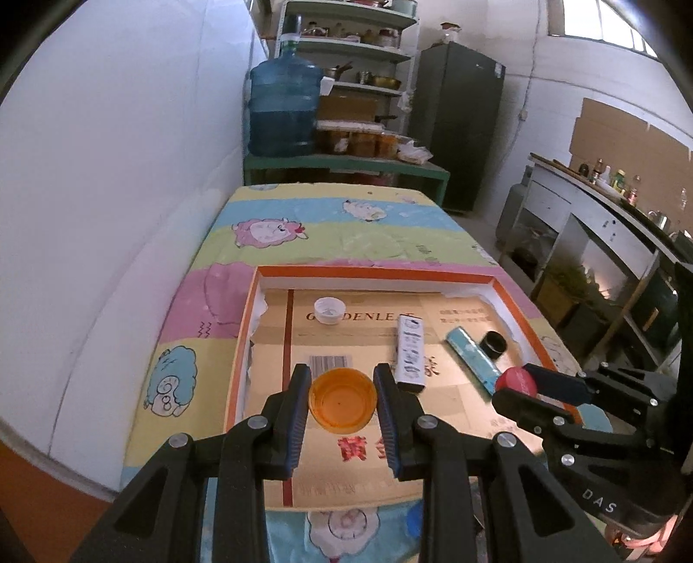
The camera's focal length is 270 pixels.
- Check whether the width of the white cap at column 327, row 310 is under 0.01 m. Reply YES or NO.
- NO
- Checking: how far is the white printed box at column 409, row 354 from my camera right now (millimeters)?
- Close to 222 mm.
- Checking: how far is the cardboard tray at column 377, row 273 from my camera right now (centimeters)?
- 29.7 cm.
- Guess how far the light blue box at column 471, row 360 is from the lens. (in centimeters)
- Approximately 22.9 cm.
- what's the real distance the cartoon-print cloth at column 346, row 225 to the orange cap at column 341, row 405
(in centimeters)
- ~37.3 cm
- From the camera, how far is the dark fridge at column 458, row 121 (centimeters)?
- That's 153.3 cm.
